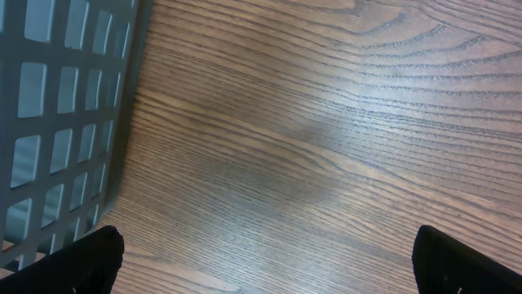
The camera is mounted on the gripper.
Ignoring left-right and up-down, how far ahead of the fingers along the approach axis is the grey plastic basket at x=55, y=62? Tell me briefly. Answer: About 66 millimetres along the axis.
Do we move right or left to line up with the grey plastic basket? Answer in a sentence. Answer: The answer is left.
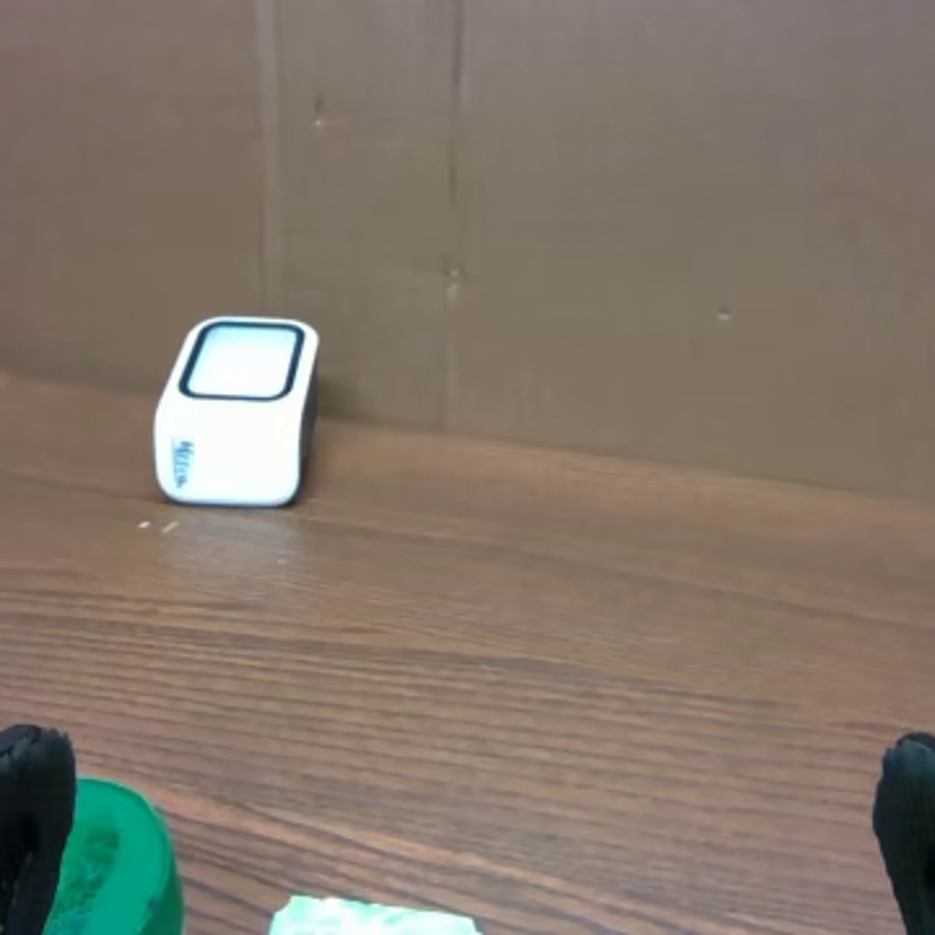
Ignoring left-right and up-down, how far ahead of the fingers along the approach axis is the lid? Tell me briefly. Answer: About 64 millimetres along the axis.
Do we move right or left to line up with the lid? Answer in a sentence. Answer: The answer is left.
